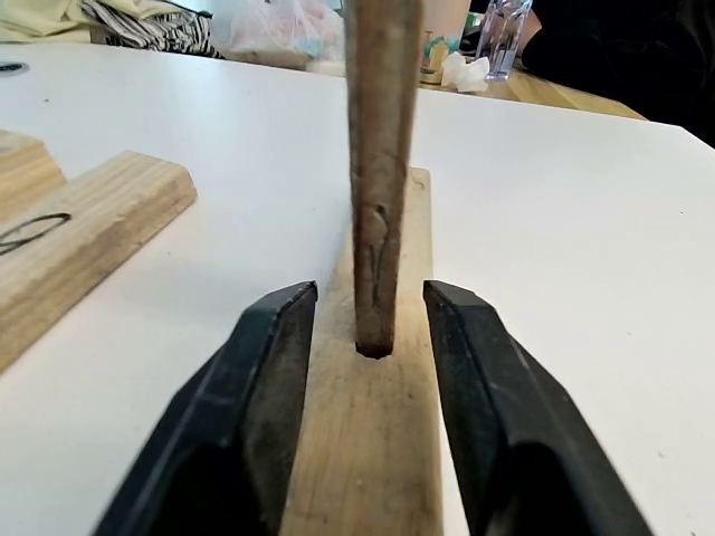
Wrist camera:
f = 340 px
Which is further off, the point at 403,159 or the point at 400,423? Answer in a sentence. The point at 400,423 is further away.
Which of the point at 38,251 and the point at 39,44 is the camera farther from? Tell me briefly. Farther: the point at 39,44
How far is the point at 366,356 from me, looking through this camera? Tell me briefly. Roughly 4.0 inches from the viewpoint.
